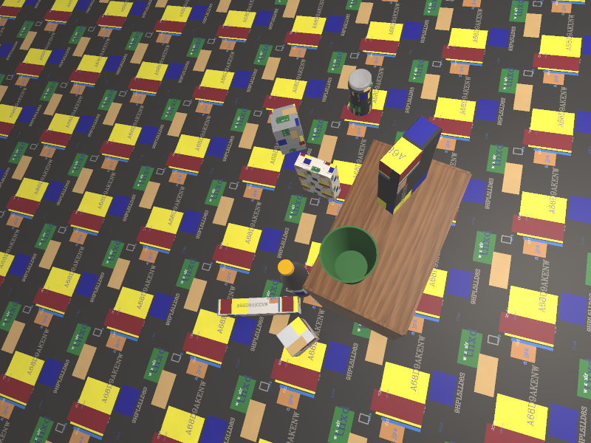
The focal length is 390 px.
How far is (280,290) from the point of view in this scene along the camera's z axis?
3.259 ft

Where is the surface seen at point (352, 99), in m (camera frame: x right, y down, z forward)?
(0.150, -0.325, 1.044)

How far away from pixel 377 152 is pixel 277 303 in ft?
1.400

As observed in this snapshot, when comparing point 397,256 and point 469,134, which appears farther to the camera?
point 469,134

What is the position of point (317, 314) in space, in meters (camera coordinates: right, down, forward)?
(0.053, 0.228, 0.959)

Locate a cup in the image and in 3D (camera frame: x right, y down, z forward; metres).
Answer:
(349, 254), at (0.094, 0.058, 0.690)

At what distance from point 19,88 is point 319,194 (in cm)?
114.9

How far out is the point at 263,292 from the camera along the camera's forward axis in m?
1.000

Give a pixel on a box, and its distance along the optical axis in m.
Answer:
(318, 176), 0.926 m

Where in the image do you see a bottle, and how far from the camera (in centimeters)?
(293, 277), 80.8 centimeters

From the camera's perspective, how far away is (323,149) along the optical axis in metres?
1.095

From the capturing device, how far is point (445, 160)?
102.4cm

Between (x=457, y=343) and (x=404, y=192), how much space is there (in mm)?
444

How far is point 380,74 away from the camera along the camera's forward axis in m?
1.139

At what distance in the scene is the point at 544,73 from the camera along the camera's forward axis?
1052 mm

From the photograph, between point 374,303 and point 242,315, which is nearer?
point 374,303

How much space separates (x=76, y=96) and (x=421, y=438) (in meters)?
1.419

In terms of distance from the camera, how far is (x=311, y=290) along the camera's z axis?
2.248 ft

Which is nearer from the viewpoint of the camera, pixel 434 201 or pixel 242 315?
pixel 434 201

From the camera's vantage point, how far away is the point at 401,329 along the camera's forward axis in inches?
25.22
